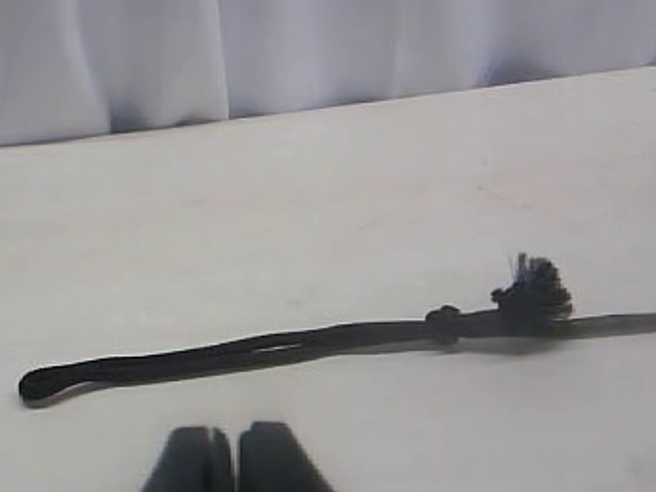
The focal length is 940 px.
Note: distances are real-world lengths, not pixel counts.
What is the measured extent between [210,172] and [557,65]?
0.273 metres

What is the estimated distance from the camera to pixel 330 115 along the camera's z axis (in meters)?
0.681

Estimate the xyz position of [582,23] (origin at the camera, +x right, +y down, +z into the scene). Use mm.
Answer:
(178, -156, 699)

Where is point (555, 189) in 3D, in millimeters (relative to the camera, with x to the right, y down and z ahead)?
(133, -33, 575)

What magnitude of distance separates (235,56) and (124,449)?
1.119 ft

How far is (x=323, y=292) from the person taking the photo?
1.622ft

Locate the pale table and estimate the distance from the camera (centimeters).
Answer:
[4, 254], 54.0 centimeters

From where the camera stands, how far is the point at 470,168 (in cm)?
60.3

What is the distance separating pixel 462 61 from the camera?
696mm

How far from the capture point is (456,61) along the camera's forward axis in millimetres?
696

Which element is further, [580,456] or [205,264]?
[205,264]

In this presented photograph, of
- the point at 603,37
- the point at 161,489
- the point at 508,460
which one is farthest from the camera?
the point at 603,37

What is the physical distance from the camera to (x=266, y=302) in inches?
19.27

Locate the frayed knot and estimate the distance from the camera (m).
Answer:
(533, 290), 0.466 m

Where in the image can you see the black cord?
[250, 346]

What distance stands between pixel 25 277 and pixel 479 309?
249 mm

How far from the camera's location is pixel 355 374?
0.437 m

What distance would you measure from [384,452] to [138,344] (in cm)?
14.1

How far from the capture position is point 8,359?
454 millimetres

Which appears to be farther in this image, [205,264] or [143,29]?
[143,29]
